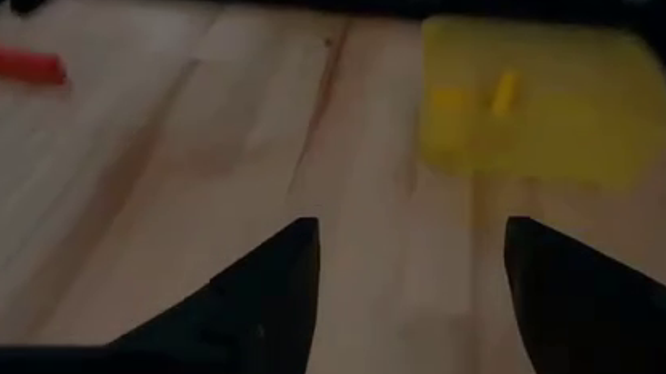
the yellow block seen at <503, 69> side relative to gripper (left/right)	right
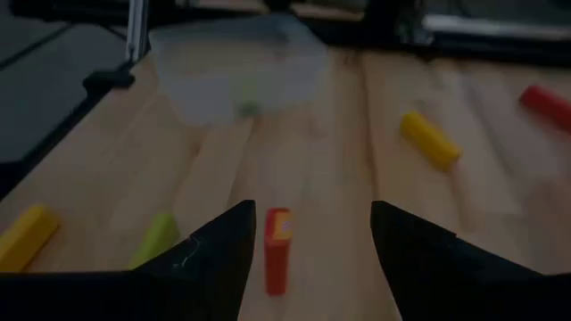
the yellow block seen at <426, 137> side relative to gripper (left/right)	right
